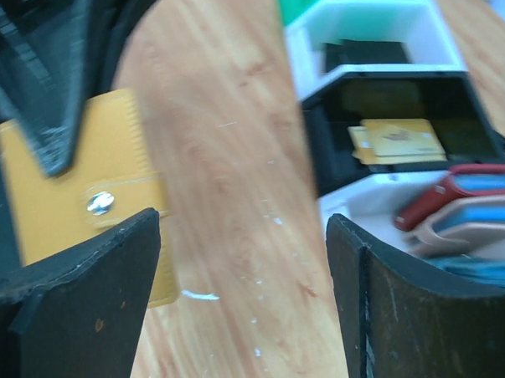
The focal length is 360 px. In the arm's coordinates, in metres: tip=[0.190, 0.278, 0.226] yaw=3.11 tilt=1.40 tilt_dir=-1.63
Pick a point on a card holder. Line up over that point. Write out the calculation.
Card holder: pixel (47, 202)
Going straight down, the gripper lands at: (227, 307)
Gap right in the picture ≈ -0.091 m
Gap up in the picture ≈ 0.014 m
Picture right, in the arm's axes = (cos(yaw), sin(yaw)) = (cos(3.11), sin(3.11)) = (-1.000, 0.032)
Picture up, in the arm's axes = (-sin(yaw), cos(yaw)) = (-0.032, -1.000)
Move = gap right · picture right + gap up · picture up = -0.091 · (-1.000, 0.032) + 0.014 · (-0.032, -1.000) = (0.091, -0.017) m
New position = tip + move = (0.190, 0.278) + (0.091, -0.017) = (0.281, 0.261) m
Length of the move = √(0.091² + (-0.017)²) = 0.093 m
Already lined up (within 0.02 m)? 0.093 ≥ 0.02, so no
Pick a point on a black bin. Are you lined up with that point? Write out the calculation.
Black bin: pixel (322, 156)
Going straight down, the gripper lands at: (227, 307)
Gap right in the picture ≈ 0.090 m
Gap up in the picture ≈ 0.143 m
Picture right, in the arm's axes = (cos(yaw), sin(yaw)) = (cos(3.11), sin(3.11)) = (-1.000, 0.032)
Picture up, in the arm's axes = (-sin(yaw), cos(yaw)) = (-0.032, -1.000)
Move = gap right · picture right + gap up · picture up = 0.090 · (-1.000, 0.032) + 0.143 · (-0.032, -1.000) = (-0.095, -0.140) m
New position = tip + move = (0.190, 0.278) + (-0.095, -0.140) = (0.095, 0.138) m
Length of the move = √((-0.095)² + (-0.140)²) = 0.169 m
Lined up (within 0.02 m)? 0.169 ≥ 0.02, so no
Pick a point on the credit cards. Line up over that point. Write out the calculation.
Credit cards: pixel (395, 141)
Going straight down, the gripper lands at: (227, 307)
Gap right in the picture ≈ 0.187 m
Gap up in the picture ≈ 0.184 m
Picture right, in the arm's axes = (cos(yaw), sin(yaw)) = (cos(3.11), sin(3.11)) = (-1.000, 0.032)
Picture up, in the arm's axes = (-sin(yaw), cos(yaw)) = (-0.032, -1.000)
Move = gap right · picture right + gap up · picture up = 0.187 · (-1.000, 0.032) + 0.184 · (-0.032, -1.000) = (-0.193, -0.178) m
New position = tip + move = (0.190, 0.278) + (-0.193, -0.178) = (-0.003, 0.100) m
Length of the move = √((-0.193)² + (-0.178)²) = 0.263 m
Already lined up (within 0.02 m)? 0.263 ≥ 0.02, so no
